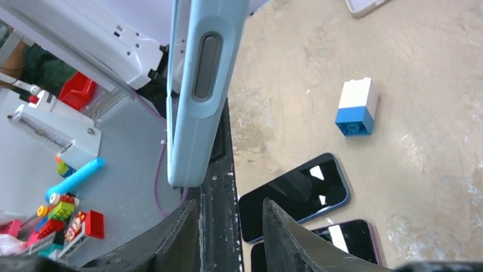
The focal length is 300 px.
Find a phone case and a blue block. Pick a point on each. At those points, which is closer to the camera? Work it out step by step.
Phone case: pixel (359, 12), depth: about 43.1 cm
Blue block: pixel (353, 121), depth: about 33.0 cm
Depths: 33.0 < 43.1
Closer: blue block
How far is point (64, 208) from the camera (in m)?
0.711
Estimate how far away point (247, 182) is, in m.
0.435
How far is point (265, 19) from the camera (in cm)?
58.6
